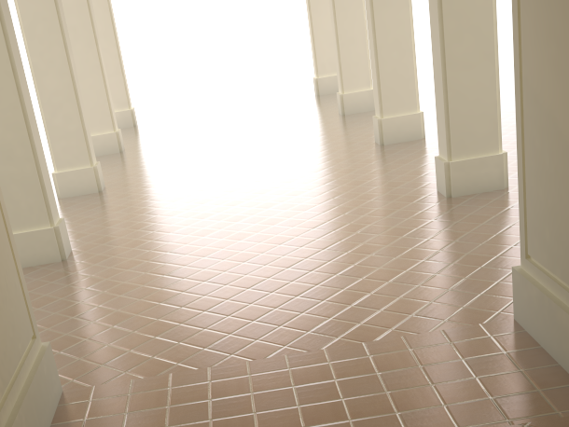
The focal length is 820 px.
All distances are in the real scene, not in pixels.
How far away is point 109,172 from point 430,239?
811cm

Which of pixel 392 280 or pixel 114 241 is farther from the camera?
pixel 114 241

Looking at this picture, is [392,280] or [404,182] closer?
[392,280]

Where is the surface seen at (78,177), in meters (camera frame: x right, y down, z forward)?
(-3.34, -0.58, 13.25)

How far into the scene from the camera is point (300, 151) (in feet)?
46.5

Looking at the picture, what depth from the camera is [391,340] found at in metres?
6.20

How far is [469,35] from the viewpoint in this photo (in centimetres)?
954

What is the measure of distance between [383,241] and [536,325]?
2.97m

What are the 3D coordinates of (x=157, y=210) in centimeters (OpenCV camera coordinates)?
(-180, -4, 1151)

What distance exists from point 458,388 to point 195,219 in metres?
5.92

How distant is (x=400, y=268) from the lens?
7738 mm

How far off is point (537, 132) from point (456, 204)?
4.13 metres

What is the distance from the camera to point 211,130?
18030 millimetres

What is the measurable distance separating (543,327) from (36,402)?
11.5ft

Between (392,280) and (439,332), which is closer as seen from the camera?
(439,332)

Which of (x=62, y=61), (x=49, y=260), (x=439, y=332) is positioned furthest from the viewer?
(x=62, y=61)

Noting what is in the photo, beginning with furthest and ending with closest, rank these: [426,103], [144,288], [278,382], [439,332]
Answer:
1. [426,103]
2. [144,288]
3. [439,332]
4. [278,382]

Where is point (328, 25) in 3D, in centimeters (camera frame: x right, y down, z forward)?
(105, -453, 2070)

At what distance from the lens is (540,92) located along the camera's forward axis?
538cm

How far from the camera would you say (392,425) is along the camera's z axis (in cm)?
498

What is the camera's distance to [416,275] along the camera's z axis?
24.6 ft

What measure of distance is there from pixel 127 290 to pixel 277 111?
38.4ft

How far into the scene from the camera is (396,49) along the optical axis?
43.7 feet
